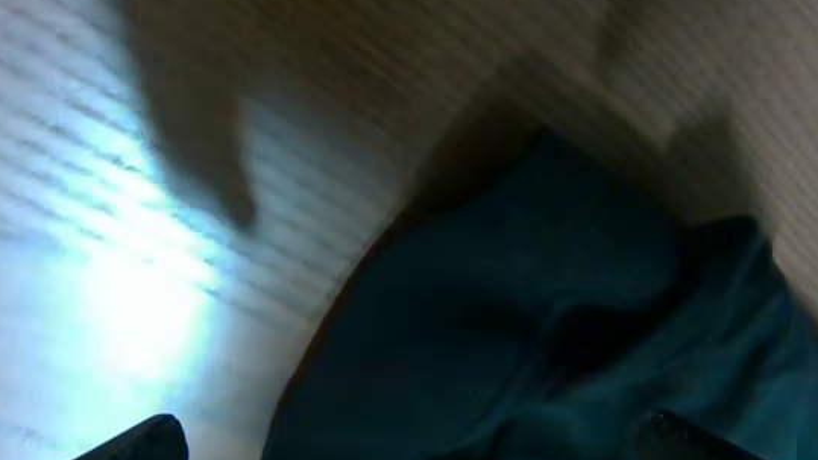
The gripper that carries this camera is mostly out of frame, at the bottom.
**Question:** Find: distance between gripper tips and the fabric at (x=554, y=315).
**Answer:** 7.9 cm.

